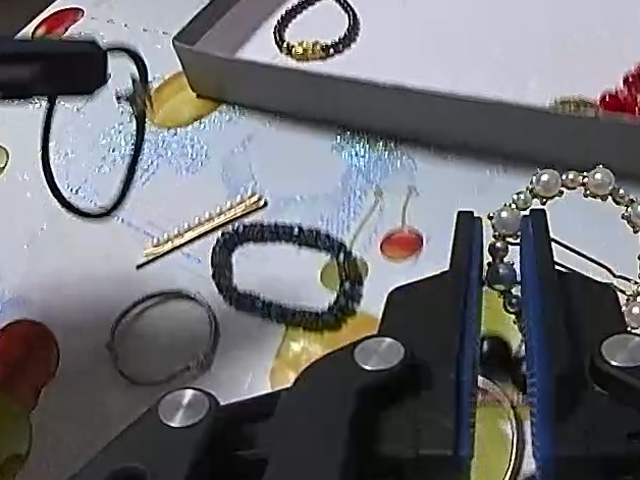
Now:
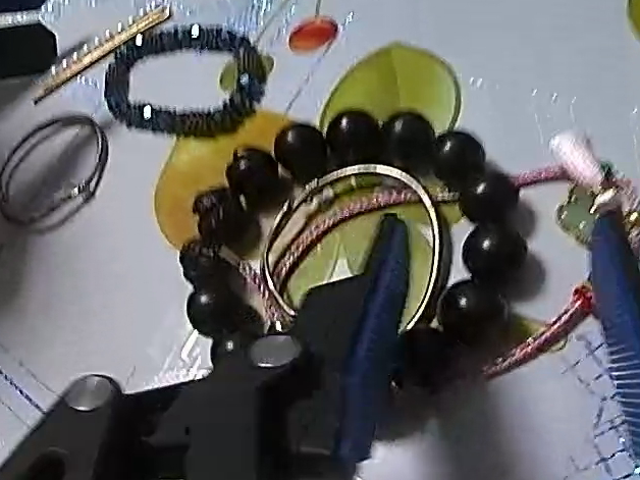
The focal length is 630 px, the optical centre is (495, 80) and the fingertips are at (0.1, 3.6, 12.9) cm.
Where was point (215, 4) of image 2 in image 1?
[308, 199]
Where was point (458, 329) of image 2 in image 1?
out of view
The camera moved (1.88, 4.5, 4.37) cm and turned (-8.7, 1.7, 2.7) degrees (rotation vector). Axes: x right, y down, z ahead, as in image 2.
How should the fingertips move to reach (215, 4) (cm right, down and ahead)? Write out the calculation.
Match in image 1: (308, 199)
Lens distortion: too large to triangulate
Depth ≈ 22.5 cm
Right of the camera ≈ -10.8 cm
Down from the camera ≈ -2.9 cm
Offset = (right, down, depth) - fingertips = (-10.8, -2.9, 22.5) - (0.1, 3.6, 12.9) = (-10.9, -6.5, 9.6) cm
Would the fingertips close on that exact spot? no
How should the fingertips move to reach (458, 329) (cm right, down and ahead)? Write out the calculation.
Match in image 1: out of view, so can't triangulate
Depth ≈ 12.3 cm
Right of the camera ≈ -0.8 cm
Down from the camera ≈ 5.2 cm
Offset = (right, down, depth) - fingertips = (-0.8, 5.2, 12.3) - (0.1, 3.6, 12.9) = (-0.9, 1.6, -0.6) cm
Would the fingertips close on that exact spot? maybe
